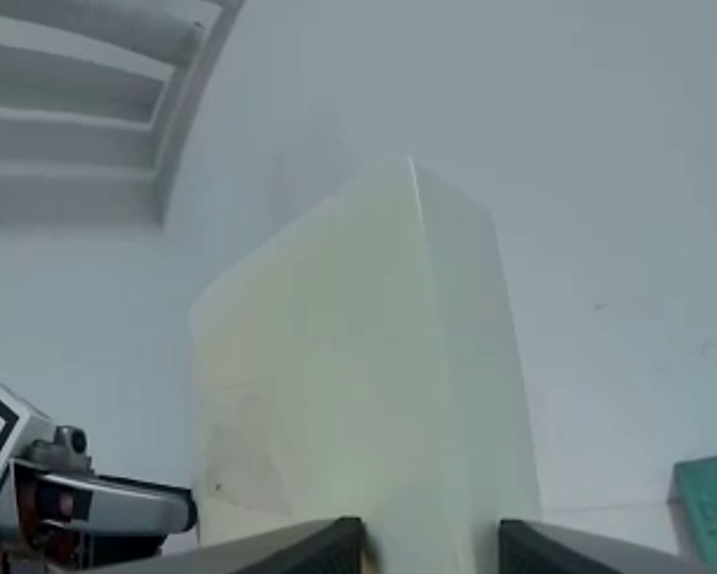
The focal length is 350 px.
camera depth of the spot at pixel (539, 161): 45 centimeters
depth to the spot at pixel (332, 132): 66 centimeters
distance camera to the spot at pixel (551, 375): 46 centimeters
the spot at pixel (506, 205) depth: 49 centimeters
